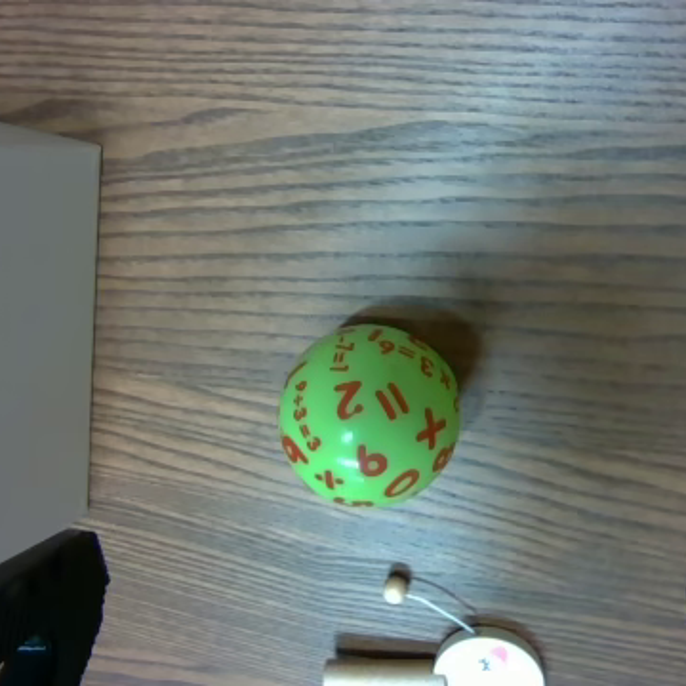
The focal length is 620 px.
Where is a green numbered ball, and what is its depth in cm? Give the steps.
Pixel: (370, 425)
Edge pixels: (370, 324), (370, 505)
Apparent span = 505 − 324 = 181 px
Actual span ≈ 6.1 cm
Distance from the camera = focal length × actual span / apparent span = 620 × 6.1 / 181 = 20.9 cm
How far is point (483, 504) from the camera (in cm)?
26.5
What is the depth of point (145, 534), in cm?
31.3
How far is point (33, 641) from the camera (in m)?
0.079
